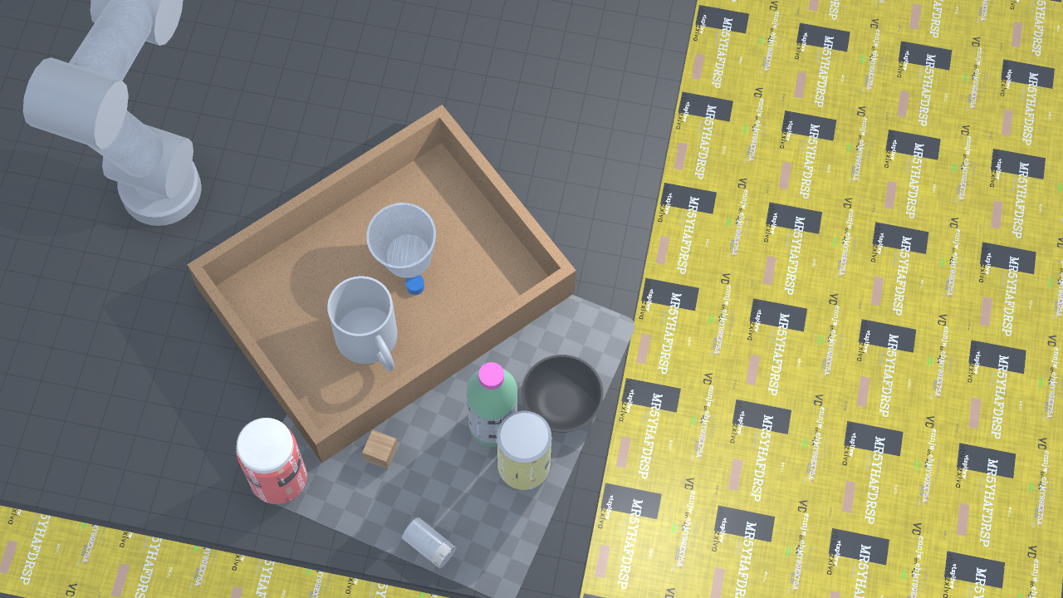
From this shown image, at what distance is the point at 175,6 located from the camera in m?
2.238

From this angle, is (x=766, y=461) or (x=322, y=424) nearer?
(x=322, y=424)

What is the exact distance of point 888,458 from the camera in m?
2.973

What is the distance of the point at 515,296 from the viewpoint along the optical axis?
2.297 meters

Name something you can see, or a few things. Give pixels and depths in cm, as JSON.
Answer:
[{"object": "bottle", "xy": [490, 401], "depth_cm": 208.8}, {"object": "cap", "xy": [414, 285], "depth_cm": 228.5}]

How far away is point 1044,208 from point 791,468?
69.5 cm

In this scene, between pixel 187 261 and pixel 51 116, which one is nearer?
pixel 51 116

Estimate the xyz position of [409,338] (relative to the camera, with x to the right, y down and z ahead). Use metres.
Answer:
(-0.159, 0.052, 2.273)

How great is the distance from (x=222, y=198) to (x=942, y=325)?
136.4cm

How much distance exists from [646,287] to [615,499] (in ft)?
1.297

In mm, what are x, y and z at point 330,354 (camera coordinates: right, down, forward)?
(-262, 72, 2263)

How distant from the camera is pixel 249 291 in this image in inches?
90.41

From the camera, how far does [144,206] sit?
231.0 centimetres

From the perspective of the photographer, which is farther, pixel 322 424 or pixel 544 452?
pixel 322 424

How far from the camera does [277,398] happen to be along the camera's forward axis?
7.274 feet

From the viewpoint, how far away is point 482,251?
232.3 cm

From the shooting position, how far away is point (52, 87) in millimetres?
1958

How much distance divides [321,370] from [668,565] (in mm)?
888
